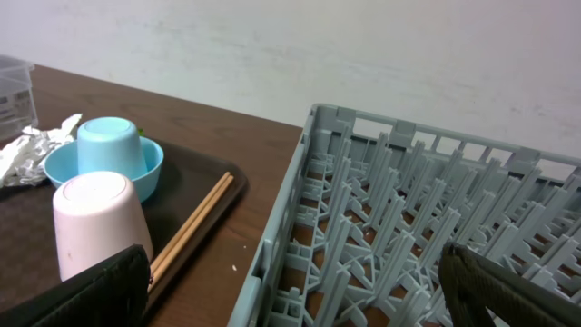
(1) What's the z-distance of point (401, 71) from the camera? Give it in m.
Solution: It's about 0.531 m away.
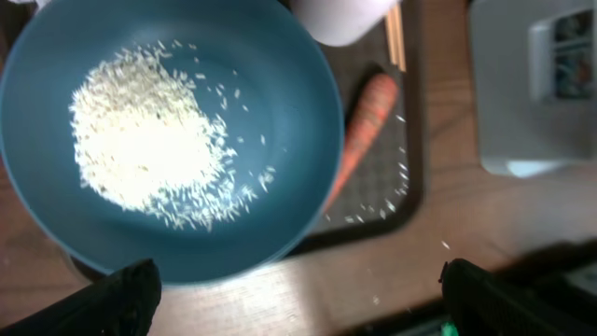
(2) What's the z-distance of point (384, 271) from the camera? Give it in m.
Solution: It's about 0.301 m away.
